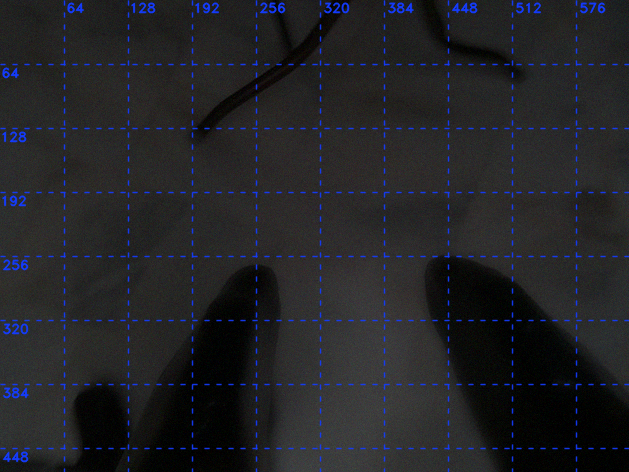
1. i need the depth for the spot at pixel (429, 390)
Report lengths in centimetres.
65.0
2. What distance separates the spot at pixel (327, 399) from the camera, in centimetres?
64.6
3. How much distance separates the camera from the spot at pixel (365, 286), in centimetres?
69.2
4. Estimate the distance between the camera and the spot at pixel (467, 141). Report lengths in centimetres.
80.7
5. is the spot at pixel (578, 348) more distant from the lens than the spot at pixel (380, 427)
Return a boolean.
False
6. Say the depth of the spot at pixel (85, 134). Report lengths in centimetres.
80.8
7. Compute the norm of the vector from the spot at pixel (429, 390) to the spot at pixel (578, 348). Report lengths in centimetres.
64.6
